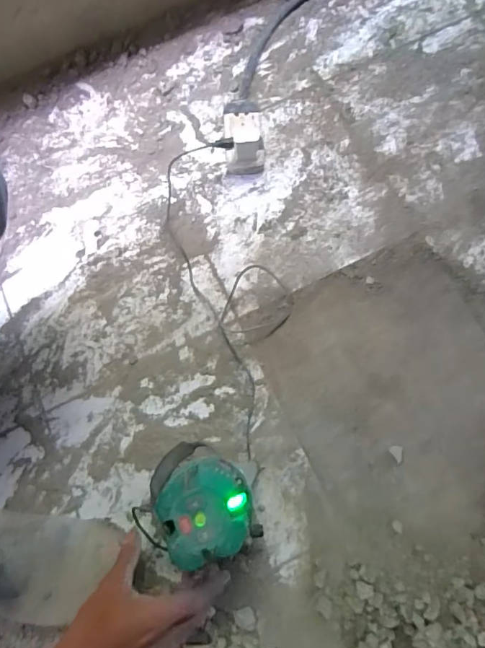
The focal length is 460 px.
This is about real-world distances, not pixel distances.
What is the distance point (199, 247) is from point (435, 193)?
0.373 meters

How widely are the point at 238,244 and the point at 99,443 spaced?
0.345 metres

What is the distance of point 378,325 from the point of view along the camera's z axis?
0.670 metres

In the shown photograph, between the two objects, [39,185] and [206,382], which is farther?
[39,185]

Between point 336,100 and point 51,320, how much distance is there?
1.905 feet

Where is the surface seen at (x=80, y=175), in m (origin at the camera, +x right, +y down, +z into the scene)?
(-0.270, -0.250, 0.724)

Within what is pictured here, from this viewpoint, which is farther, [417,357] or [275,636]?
[417,357]

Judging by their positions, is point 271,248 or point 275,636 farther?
point 271,248

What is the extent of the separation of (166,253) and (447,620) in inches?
22.86

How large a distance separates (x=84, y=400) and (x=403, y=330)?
1.514ft

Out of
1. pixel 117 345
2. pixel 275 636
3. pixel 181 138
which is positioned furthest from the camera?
pixel 181 138

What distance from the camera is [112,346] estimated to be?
0.662 metres

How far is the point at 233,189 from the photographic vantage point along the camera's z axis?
707mm

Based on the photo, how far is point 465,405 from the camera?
2.132ft

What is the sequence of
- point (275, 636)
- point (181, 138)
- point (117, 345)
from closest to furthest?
point (275, 636) → point (117, 345) → point (181, 138)

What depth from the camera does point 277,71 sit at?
29.68 inches

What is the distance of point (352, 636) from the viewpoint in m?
0.577

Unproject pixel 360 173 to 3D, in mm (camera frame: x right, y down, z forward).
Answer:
(183, -244, 716)

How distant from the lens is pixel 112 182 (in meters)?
0.719

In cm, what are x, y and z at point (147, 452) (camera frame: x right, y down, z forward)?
(-13.1, 16.5, 62.7)

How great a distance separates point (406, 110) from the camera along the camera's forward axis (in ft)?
2.442

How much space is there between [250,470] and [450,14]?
84.5 centimetres

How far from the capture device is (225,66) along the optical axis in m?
0.762
